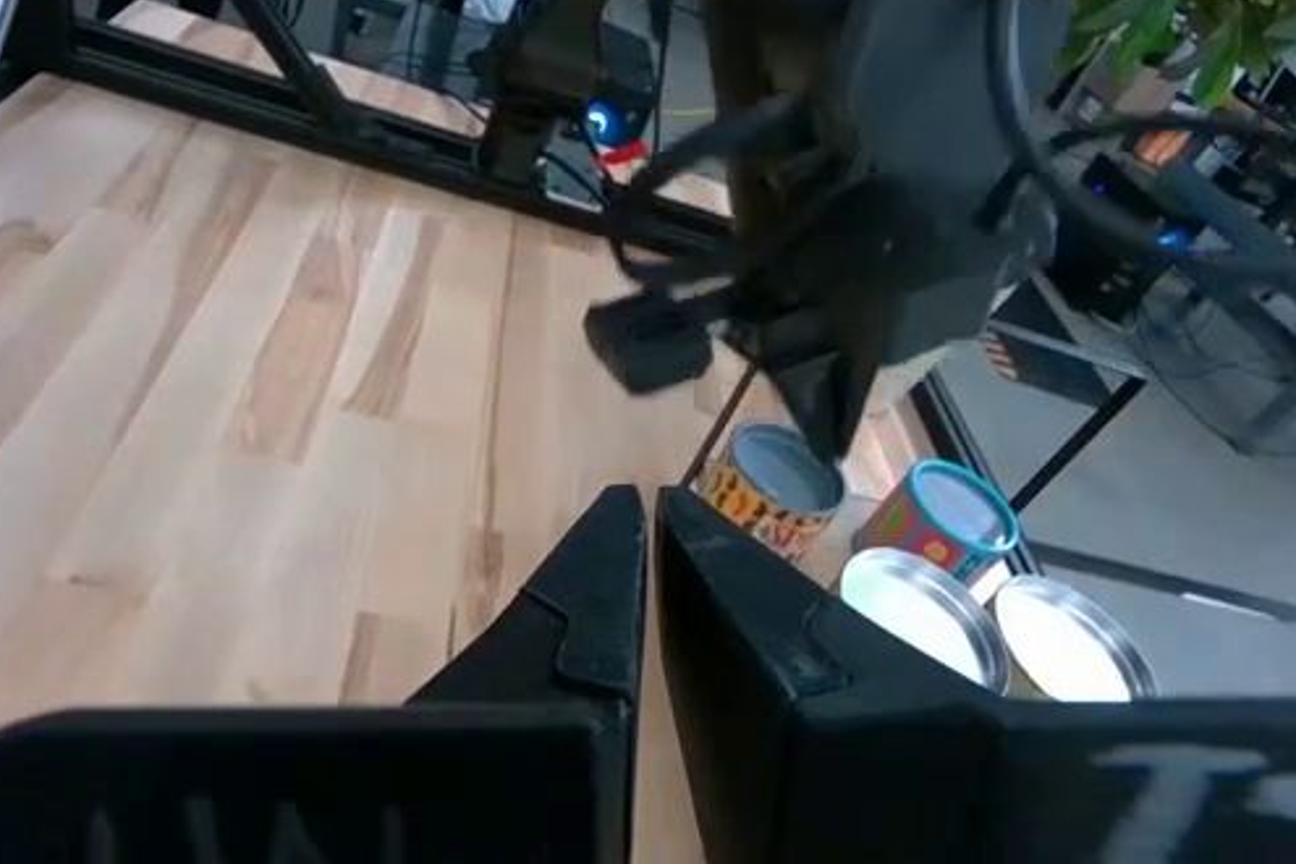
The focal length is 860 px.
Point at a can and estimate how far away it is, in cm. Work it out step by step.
Location: (894, 587)
Endpoints: (849, 560), (1007, 657)
Size in the image = sqrt((1007 - 849)^2 + (657 - 560)^2) = 185 px
Physical size: about 6.6 cm
Distance from the camera = focal length * physical size / size in the image = 860 * 6.6 / 185 = 30.7 cm
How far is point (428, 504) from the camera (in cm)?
45.5
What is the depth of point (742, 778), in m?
0.069
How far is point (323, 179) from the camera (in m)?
0.662
